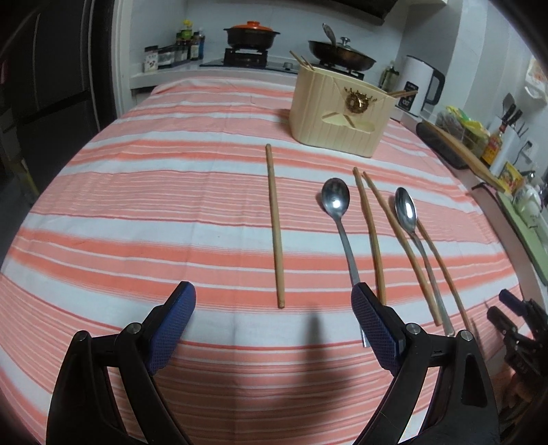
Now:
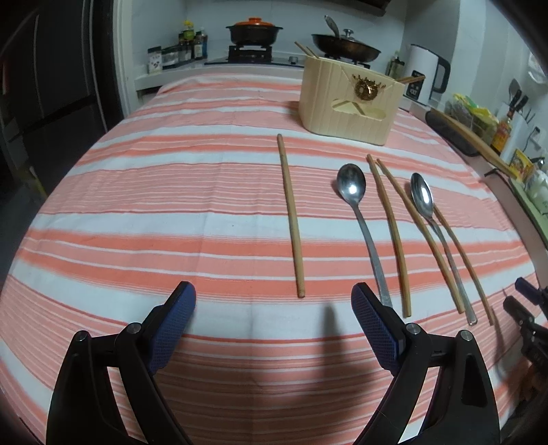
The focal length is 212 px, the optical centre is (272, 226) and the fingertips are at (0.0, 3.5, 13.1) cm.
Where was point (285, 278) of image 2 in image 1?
[267, 289]
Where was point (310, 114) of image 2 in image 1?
[300, 124]
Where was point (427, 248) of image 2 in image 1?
[407, 262]
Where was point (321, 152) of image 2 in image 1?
[308, 164]
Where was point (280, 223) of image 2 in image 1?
[264, 235]
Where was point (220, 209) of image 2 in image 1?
[207, 219]
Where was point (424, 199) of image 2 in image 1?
[408, 214]
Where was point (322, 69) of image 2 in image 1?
[314, 80]
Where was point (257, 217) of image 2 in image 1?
[242, 229]
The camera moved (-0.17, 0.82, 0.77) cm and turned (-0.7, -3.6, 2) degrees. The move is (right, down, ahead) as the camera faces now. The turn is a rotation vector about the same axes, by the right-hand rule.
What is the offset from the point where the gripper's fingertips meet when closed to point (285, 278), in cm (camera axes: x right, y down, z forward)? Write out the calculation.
Same point in image 1: (267, 289)
Lens distortion: small
Corrected for the turn = (267, 289) rotated by (0.7, 3.6, -2) degrees = (282, 286)
Shift in y = 286 − 278 = 8 px, too small to triangulate
Estimated depth ≈ 14.0 cm
Right of the camera = (x − centre x) × depth / focal length = (285 − 272) × 14.0 / 212 = 0.9 cm
Down from the camera = (y − centre y) × depth / focal length = (278 − 226) × 14.0 / 212 = 3.4 cm
From the fingertips = (right, down, depth) − fingertips = (0.9, 3.4, 14.0) − (0.0, 3.5, 13.1) = (0.9, -0.1, 0.9) cm
If I closed now, would that point be between the fingertips? maybe
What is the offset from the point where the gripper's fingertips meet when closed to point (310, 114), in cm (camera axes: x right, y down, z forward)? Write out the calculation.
Same point in image 1: (300, 124)
Lens distortion: too large to triangulate
Estimated depth ≈ 28.1 cm
Right of the camera ≈ 5.7 cm
Down from the camera ≈ -16.7 cm
From the fingertips = (right, down, depth) − fingertips = (5.7, -16.7, 28.1) − (0.0, 3.5, 13.1) = (5.7, -20.2, 15.0) cm
If I closed now, would that point be between the fingertips? no
